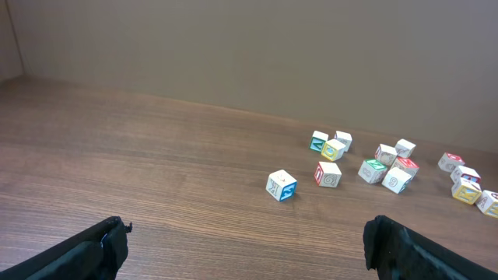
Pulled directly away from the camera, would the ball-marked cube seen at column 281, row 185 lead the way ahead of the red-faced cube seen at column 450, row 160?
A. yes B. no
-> B
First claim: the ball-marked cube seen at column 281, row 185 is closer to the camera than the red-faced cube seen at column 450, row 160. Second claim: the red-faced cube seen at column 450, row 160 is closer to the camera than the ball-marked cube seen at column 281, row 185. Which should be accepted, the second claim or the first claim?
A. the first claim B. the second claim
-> A
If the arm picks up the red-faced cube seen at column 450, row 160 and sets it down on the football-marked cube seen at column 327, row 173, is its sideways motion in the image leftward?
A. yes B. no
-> A
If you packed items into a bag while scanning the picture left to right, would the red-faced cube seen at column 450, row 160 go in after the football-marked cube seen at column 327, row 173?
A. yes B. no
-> A
